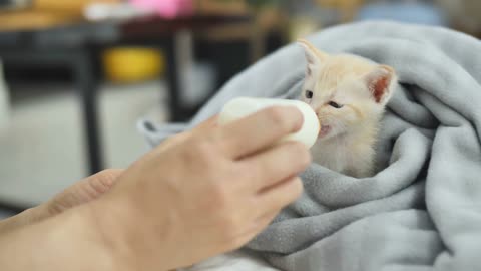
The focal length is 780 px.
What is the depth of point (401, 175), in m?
0.729
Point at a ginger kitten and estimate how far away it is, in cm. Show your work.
Position in the image: (346, 107)
Edge pixels: (340, 54), (353, 176)
Span in pixels = √((353 - 340)² + (176 - 54)²) = 123 px
Actual span ≈ 12.6 cm
Distance from the camera = focal length · actual span / span in pixels = 780 · 12.6 / 123 = 79.9 cm
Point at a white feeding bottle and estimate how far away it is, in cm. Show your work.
Position in the image: (263, 103)
Edge pixels: (225, 104), (319, 126)
Span in pixels = √((319 - 225)² + (126 - 104)²) = 97 px
Actual span ≈ 8.2 cm
Distance from the camera = focal length · actual span / span in pixels = 780 · 8.2 / 97 = 65.9 cm
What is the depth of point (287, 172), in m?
0.622
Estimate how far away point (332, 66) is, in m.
0.807
